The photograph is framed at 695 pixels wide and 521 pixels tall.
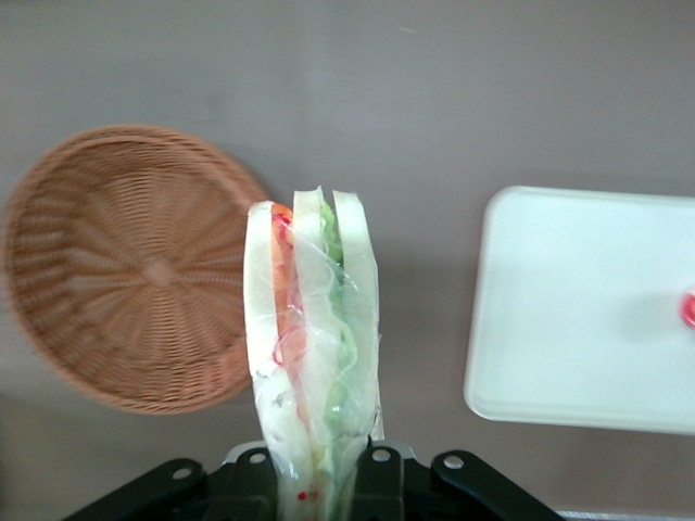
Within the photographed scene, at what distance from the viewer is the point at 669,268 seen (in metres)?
0.46

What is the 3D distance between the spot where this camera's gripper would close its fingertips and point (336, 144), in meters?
0.33

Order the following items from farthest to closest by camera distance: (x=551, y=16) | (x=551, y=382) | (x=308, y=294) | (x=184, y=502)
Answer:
(x=551, y=382), (x=551, y=16), (x=308, y=294), (x=184, y=502)

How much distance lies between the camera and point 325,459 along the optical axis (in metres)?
0.11

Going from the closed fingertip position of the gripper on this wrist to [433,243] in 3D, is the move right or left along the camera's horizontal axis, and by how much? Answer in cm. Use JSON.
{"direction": "right", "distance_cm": 10.2}

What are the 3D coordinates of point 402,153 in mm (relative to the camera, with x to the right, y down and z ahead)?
(54, -119, 441)

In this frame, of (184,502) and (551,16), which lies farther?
(551,16)

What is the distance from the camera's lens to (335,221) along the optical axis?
16.1 cm

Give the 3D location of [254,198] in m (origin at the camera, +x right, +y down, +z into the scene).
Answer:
(-0.091, -0.065, 0.397)

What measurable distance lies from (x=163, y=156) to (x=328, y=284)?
352mm

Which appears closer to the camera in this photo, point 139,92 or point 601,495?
point 139,92

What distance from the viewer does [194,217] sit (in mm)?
443

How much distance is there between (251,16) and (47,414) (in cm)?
51.3

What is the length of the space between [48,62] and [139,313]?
27.5cm

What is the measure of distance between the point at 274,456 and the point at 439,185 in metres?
0.38

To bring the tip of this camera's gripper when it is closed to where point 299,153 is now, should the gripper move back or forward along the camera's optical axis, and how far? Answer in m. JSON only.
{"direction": "forward", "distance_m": 0.280}

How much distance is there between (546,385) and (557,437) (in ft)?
0.23

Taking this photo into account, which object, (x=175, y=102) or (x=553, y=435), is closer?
(x=175, y=102)

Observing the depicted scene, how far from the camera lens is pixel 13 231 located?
1.343 feet

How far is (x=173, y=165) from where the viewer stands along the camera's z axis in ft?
1.41

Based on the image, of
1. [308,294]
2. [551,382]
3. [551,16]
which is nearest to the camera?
[308,294]

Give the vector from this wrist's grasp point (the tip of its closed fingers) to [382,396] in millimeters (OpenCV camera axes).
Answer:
(50, 100, 329)

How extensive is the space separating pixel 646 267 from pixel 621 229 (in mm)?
52

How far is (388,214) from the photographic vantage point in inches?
17.85

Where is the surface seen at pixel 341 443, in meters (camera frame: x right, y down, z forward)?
(-0.002, 0.047, 0.111)

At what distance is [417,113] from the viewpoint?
1.423 ft

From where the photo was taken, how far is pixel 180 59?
428 millimetres
